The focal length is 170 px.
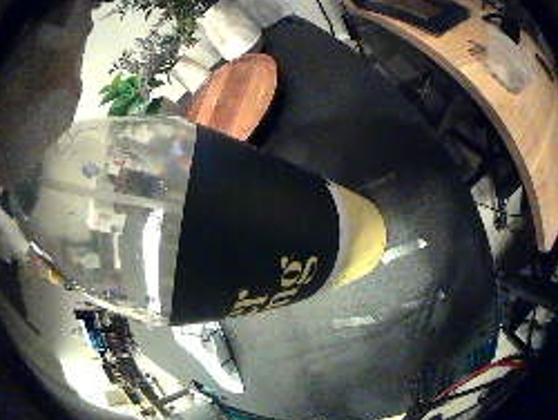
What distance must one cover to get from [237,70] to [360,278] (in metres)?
0.393

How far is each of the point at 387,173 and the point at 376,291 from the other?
127 millimetres

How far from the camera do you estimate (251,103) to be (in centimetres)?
22.0

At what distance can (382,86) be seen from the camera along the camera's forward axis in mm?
163

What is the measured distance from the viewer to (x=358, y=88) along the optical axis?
0.179 meters

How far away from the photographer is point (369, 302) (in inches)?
6.07

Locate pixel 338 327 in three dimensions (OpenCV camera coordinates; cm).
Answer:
(6.7, 13.7, 16.5)

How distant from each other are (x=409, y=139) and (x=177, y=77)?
0.453 meters

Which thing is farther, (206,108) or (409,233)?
(206,108)

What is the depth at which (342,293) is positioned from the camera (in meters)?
0.169

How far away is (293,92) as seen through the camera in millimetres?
228

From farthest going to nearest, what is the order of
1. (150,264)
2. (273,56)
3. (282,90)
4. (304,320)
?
1. (273,56)
2. (282,90)
3. (304,320)
4. (150,264)

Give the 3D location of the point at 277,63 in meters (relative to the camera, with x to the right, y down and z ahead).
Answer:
(-0.003, -0.285, 0.254)

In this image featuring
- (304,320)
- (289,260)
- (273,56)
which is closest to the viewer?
(289,260)

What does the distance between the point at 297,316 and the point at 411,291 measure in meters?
0.133

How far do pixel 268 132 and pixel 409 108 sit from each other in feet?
0.657

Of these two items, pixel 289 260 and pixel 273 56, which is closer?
pixel 289 260

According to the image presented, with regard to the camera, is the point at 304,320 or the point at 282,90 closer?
the point at 304,320

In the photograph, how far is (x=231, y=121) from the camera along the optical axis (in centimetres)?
23.5

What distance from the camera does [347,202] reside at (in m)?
0.110

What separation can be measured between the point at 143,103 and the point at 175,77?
0.096 metres

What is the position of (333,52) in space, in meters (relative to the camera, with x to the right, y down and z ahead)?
(0.094, -0.265, 0.200)

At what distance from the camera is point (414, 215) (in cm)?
14.3
